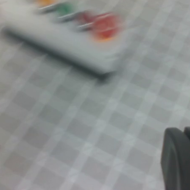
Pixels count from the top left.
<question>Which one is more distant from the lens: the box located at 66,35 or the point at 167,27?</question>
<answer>The point at 167,27.</answer>
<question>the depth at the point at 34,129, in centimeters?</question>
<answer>36 cm.</answer>
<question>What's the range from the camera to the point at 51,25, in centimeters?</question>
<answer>38 cm.</answer>
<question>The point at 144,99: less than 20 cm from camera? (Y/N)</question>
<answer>N.</answer>
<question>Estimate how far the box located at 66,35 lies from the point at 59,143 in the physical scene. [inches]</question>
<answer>6 in.</answer>
